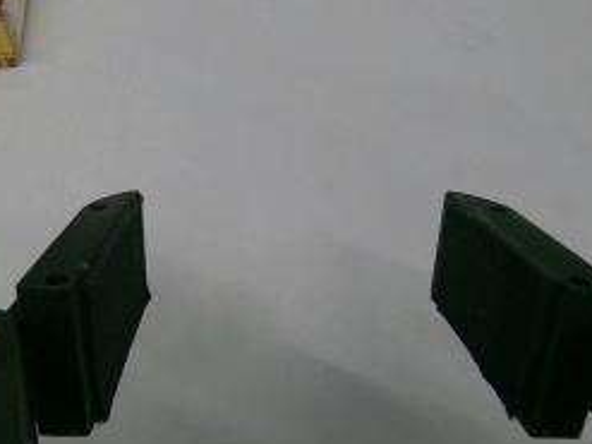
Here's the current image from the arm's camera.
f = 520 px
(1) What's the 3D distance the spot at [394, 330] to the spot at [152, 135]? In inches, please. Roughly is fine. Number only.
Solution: 4
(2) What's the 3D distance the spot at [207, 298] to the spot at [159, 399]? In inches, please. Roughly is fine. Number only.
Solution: 1
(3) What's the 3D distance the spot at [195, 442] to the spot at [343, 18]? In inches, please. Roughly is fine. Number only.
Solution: 7
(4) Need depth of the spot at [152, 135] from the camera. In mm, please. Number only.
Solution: 163
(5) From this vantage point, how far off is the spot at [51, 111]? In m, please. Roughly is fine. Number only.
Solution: 0.16
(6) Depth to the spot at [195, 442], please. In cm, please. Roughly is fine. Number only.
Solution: 11
